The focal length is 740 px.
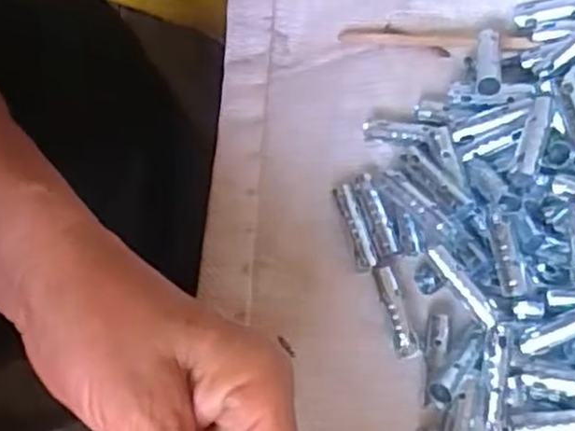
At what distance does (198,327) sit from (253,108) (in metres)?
0.152

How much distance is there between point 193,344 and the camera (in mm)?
225

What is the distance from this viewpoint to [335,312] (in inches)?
12.31

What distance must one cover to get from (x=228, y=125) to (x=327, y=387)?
0.128 meters

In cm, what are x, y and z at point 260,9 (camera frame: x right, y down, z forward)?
(-1.3, -9.9, 35.5)

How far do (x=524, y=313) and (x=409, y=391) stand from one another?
58 mm

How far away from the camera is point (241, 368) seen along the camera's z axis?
224 mm

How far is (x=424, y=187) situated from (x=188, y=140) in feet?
0.669

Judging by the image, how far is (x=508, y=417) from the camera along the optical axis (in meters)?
0.298

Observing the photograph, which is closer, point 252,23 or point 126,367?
point 126,367

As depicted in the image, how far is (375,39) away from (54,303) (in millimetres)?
205

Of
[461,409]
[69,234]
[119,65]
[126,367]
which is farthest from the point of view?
[119,65]

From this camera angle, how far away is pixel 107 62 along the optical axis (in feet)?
1.401

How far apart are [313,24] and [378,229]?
110 millimetres

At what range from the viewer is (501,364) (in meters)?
0.303

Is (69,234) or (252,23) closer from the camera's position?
(69,234)

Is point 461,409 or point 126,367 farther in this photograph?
point 461,409

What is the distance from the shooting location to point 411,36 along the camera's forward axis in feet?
1.169

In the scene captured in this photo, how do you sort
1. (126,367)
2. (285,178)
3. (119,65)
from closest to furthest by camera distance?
1. (126,367)
2. (285,178)
3. (119,65)

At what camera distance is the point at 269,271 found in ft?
1.040

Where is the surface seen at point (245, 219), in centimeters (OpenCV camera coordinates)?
(-1.8, 0.2, 32.5)

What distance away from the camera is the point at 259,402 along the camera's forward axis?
22.2 cm

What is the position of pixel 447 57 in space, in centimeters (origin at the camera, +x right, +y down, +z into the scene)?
(7.7, -7.6, 35.5)
